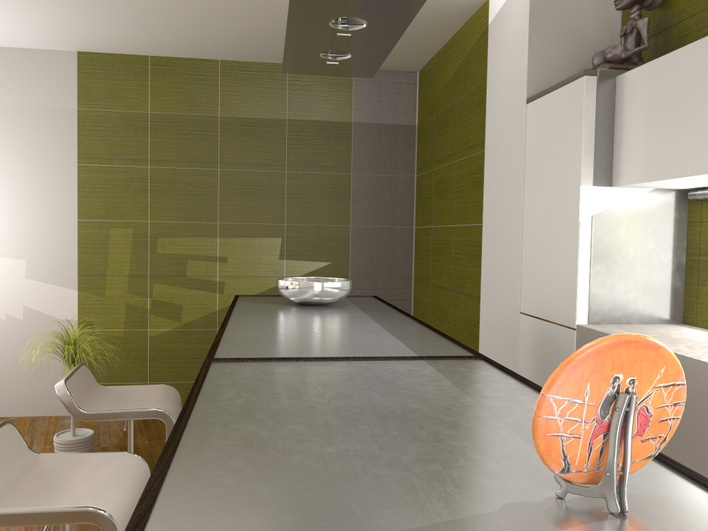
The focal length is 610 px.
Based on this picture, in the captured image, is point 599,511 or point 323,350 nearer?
point 599,511

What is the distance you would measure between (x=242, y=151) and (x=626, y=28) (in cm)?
297

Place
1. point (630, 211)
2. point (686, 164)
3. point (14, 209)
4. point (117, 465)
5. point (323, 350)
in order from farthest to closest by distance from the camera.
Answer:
point (14, 209) > point (630, 211) > point (686, 164) > point (117, 465) > point (323, 350)

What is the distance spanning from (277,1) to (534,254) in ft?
6.75

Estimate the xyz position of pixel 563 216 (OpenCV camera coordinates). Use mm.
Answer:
(868, -202, 2537)

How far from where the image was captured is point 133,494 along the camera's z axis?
169cm

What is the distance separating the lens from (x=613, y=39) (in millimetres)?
2961

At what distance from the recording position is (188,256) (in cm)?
477

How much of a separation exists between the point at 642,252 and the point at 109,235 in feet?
12.3

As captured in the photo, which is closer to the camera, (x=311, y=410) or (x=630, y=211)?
(x=311, y=410)

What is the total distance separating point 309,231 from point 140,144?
1.44m

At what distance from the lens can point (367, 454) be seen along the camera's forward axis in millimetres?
811

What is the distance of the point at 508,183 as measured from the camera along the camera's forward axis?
10.2ft

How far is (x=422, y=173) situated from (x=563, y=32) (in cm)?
198

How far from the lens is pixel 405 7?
1.52m

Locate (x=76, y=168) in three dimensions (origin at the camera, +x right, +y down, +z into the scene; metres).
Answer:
(-2.09, -0.73, 4.61)

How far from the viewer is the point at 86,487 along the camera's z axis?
63.8 inches

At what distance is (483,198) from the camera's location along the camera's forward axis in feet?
11.4

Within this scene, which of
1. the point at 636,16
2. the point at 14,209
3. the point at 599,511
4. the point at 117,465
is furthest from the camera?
the point at 14,209

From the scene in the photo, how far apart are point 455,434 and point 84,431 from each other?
136 inches

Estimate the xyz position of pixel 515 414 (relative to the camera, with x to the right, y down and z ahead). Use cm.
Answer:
(27, 25, 101)

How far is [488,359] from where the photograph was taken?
145 centimetres

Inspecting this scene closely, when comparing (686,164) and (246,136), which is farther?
(246,136)
